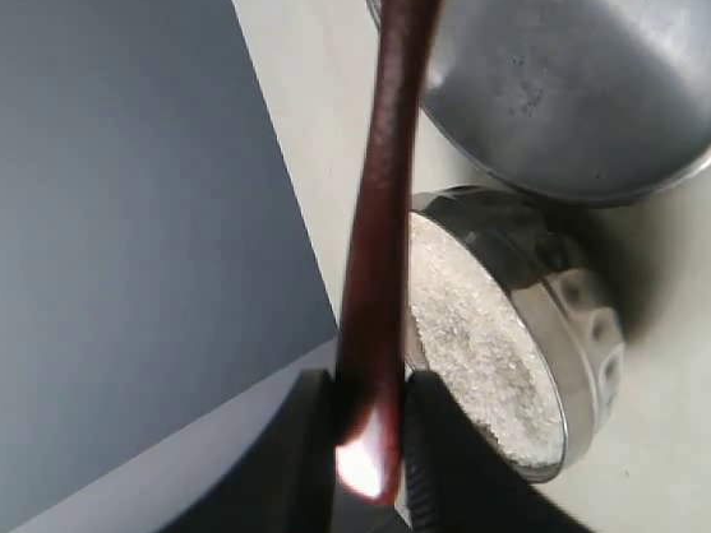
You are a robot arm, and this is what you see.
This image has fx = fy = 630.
Estimate how far the spot at pixel (590, 190) lies from the spot at pixel (513, 58) in the physical scene. In cm, please.
=> 6.3
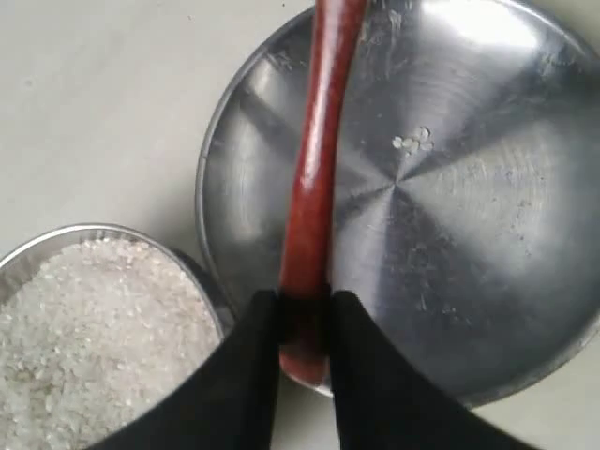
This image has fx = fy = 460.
Estimate how far the spot at pixel (218, 189) lies from the spot at pixel (583, 86) in the physical scene. In cm, please.
=> 17.5
